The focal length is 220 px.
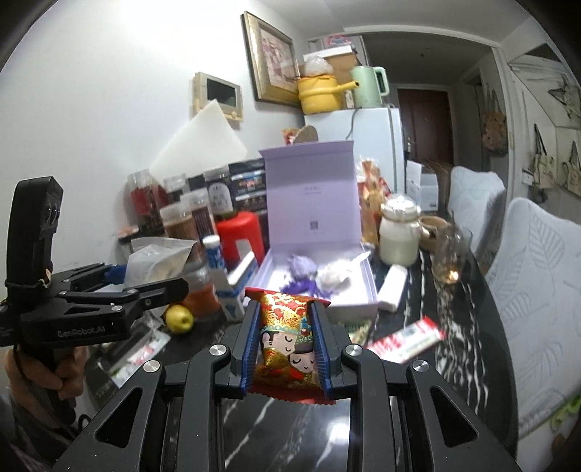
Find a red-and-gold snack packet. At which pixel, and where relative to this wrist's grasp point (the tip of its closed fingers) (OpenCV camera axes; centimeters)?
(287, 341), offset (-0.1, 0.7, -3.2)

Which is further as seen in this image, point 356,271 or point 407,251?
point 356,271

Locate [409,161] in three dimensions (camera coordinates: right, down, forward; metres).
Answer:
(0.567, -0.397, 0.860)

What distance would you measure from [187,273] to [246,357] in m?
0.35

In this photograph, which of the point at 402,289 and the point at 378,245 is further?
the point at 378,245

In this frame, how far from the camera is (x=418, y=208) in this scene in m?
0.42

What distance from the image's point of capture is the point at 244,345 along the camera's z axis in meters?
0.07

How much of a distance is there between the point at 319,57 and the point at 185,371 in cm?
125.5

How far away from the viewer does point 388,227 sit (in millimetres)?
449

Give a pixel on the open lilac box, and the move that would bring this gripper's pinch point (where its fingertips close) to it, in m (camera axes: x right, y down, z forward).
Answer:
(357, 305), offset (0.109, 0.051, 0.192)

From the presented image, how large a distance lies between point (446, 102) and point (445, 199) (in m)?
3.28

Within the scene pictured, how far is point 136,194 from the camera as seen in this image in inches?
16.24

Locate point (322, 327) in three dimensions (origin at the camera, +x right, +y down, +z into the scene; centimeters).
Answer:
(1.5, 3.3, 8.7)

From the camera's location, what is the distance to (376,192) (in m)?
0.47

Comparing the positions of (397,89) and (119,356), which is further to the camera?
(397,89)

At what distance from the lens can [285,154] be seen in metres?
0.52

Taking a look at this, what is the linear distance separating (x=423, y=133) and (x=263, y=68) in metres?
3.40

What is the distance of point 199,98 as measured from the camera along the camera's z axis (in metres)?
0.53

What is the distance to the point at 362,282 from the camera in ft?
1.49
